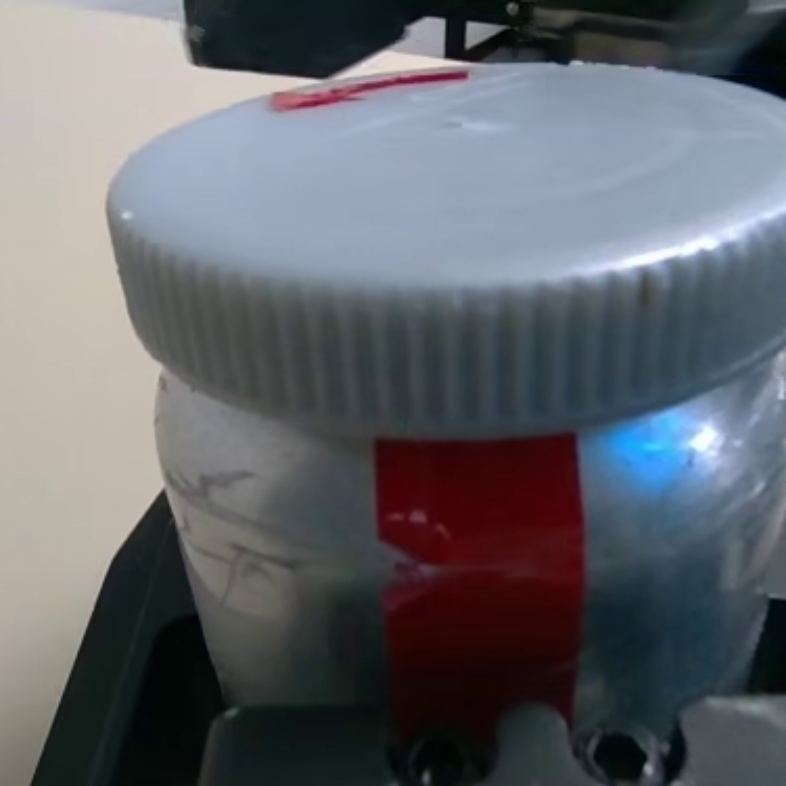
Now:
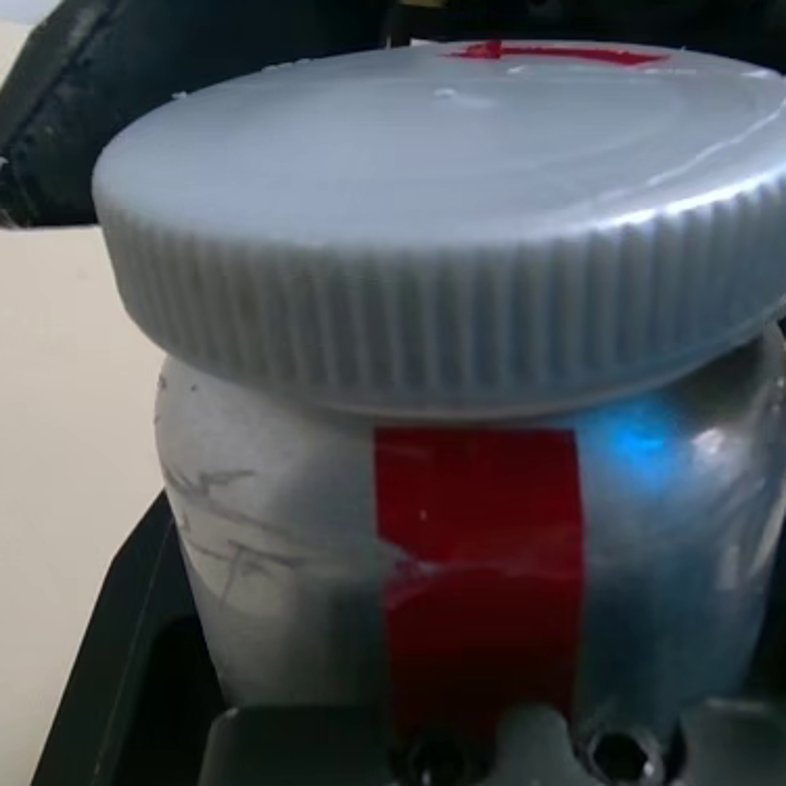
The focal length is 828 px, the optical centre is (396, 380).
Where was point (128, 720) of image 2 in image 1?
on the gripper
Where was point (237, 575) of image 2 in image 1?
on the gripper
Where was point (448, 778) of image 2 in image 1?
on the gripper
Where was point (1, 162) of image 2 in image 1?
moved
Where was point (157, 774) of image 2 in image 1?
on the gripper
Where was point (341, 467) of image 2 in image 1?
moved
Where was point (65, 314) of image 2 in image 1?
hidden
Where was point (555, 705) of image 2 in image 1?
on the gripper
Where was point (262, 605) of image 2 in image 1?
on the gripper
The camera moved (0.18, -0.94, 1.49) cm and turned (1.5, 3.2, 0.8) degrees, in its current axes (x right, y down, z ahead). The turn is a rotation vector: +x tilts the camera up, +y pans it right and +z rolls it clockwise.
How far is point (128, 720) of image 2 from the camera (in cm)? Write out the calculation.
Match in image 1: it moves with the camera, so can't triangulate
Estimated depth ≈ 7.0 cm
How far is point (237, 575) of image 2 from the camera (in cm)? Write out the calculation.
Match in image 1: it moves with the camera, so can't triangulate
Estimated depth ≈ 7.0 cm
